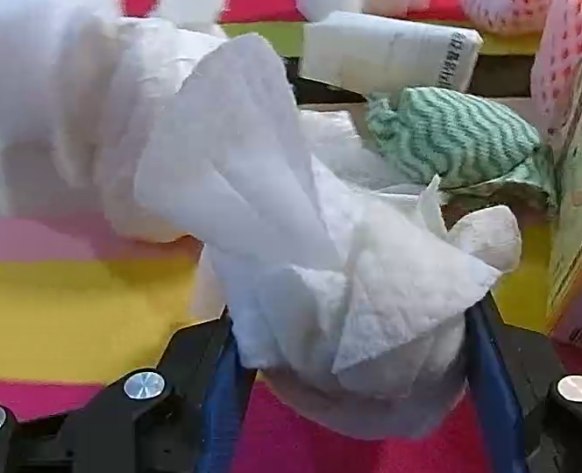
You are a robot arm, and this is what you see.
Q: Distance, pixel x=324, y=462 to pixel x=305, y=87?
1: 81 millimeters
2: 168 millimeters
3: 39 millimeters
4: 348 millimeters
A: 2
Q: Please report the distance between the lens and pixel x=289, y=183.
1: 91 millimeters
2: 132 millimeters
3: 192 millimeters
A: 1
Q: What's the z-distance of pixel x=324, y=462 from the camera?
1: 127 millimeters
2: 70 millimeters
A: 1
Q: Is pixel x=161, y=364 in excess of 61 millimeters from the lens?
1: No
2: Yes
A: 2
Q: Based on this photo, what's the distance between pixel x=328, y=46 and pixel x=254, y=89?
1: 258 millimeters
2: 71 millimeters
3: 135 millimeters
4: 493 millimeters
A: 3
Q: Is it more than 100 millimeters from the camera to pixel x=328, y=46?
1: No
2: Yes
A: 2
